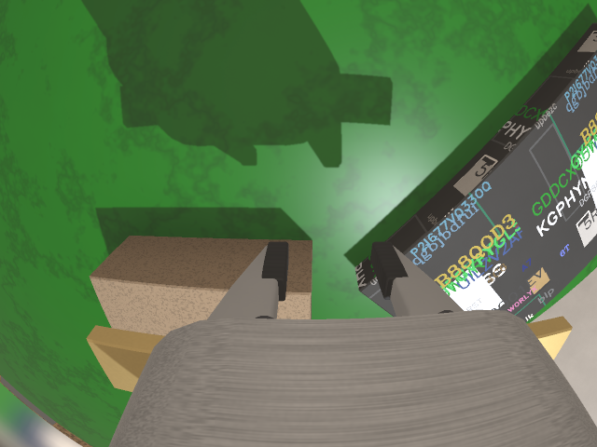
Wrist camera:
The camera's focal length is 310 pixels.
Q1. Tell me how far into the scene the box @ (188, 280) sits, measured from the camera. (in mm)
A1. 139 mm

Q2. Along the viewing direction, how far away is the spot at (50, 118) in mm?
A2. 149 mm

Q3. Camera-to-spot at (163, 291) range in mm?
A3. 137 mm

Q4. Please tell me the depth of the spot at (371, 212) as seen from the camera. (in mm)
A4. 167 mm

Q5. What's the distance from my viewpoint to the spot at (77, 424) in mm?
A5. 371 mm

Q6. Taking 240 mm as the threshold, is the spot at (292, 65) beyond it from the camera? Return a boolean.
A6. false

